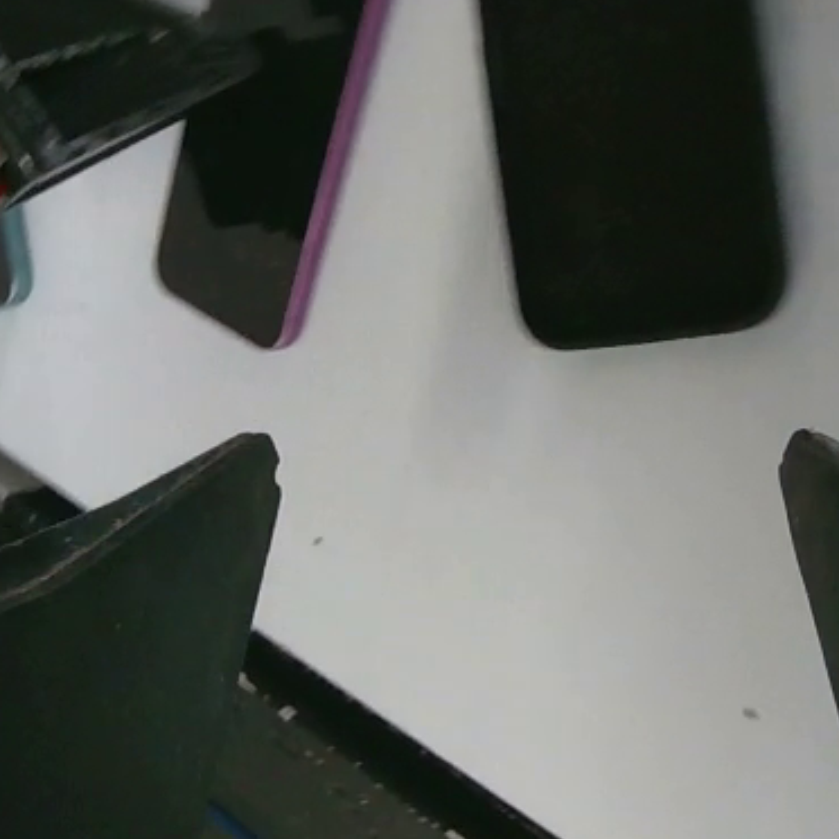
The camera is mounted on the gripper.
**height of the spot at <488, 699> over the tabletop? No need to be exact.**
0cm

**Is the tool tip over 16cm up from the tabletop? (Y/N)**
N

